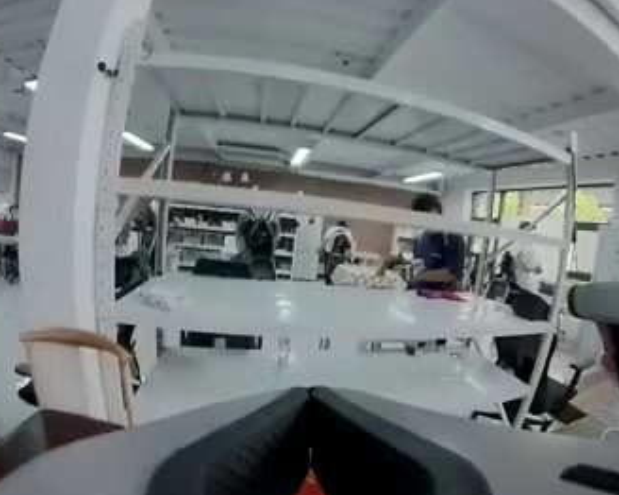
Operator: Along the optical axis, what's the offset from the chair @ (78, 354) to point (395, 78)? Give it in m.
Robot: 1.70
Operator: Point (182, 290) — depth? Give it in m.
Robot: 1.15
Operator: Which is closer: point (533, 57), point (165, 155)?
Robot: point (165, 155)
